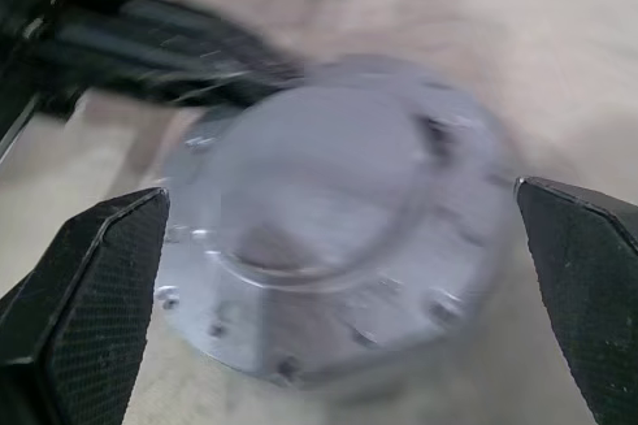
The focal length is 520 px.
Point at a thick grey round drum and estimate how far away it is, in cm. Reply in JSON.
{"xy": [334, 247], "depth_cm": 10.4}
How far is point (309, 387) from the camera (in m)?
0.105
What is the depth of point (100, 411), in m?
0.068
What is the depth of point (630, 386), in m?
0.067
